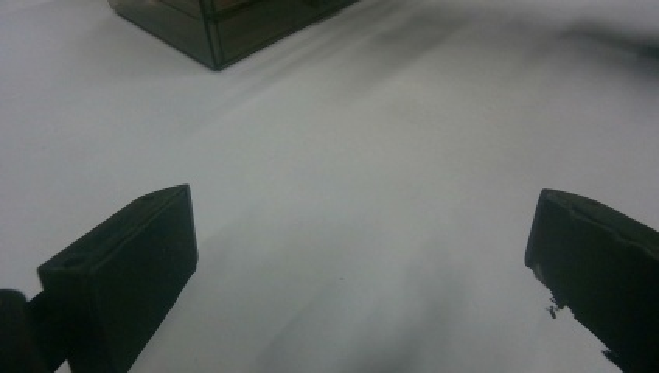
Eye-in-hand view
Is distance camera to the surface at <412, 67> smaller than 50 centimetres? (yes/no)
yes

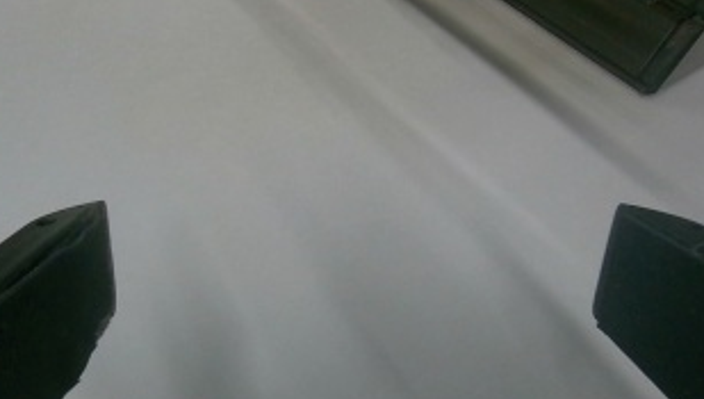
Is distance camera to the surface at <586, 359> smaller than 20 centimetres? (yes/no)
yes

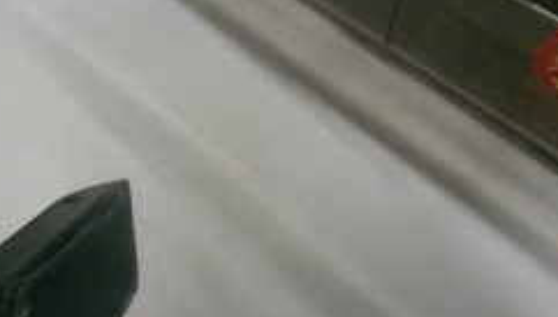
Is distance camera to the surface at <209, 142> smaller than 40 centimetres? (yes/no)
yes

